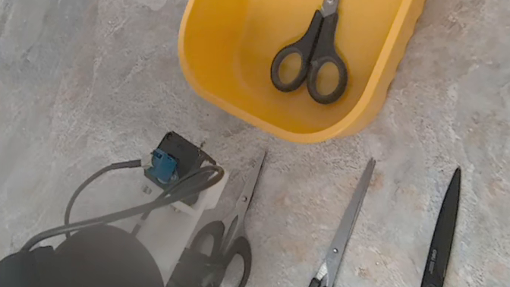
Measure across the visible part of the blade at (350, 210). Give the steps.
True span ≈ 9.3 cm
Opposite edges: (324, 284), (368, 161)
Span in pixels = √((368 - 324)² + (284 - 161)²) = 131 px
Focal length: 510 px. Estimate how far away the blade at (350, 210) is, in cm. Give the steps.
Depth = focal length · true span / span in pixels = 510 · 9.3 / 131 = 36.2 cm
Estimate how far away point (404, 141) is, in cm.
37.5
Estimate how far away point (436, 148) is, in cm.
36.3
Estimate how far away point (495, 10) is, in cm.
35.8
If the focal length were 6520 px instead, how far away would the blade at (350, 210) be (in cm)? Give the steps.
Depth = focal length · true span / span in pixels = 6520 · 9.3 / 131 = 462.9 cm
